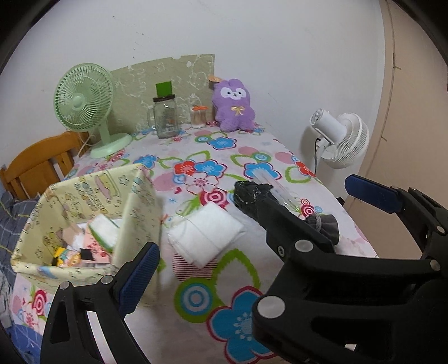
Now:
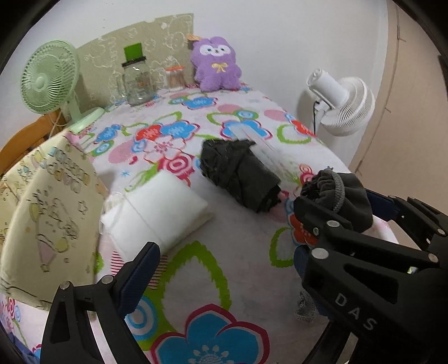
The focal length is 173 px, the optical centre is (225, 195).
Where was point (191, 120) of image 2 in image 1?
[219, 160]
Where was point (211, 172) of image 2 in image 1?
[243, 205]
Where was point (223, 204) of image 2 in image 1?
[251, 226]
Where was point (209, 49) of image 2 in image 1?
[229, 93]
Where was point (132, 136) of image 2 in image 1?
[171, 169]
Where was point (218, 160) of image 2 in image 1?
[249, 197]
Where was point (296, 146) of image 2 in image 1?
[299, 184]
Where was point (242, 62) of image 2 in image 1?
[255, 103]
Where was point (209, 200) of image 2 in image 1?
[243, 223]
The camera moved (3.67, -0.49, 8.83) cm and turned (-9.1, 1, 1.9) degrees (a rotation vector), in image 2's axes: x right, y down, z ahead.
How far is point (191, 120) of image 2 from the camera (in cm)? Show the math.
Match in image 1: (219, 160)
Lens distortion: too large to triangulate
Depth ≈ 29.1 cm
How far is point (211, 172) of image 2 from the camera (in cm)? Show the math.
Match in image 1: (243, 205)
Lens distortion: small
Corrected for the turn = (243, 205) rotated by (9.1, -1, -1.9) degrees = (240, 177)
Parallax in x = 240 − 211 = 29 px
Pixels from centre = 240 − 225 = 15 px
Depth = (focal length × move right − pixels from centre × move ahead) ÷ parallax = (173 × 3.67 − 15 × 8.83) ÷ 29 = (634.91 − 132.45) ÷ 29 = 502.46 ÷ 29 = 17.3 cm
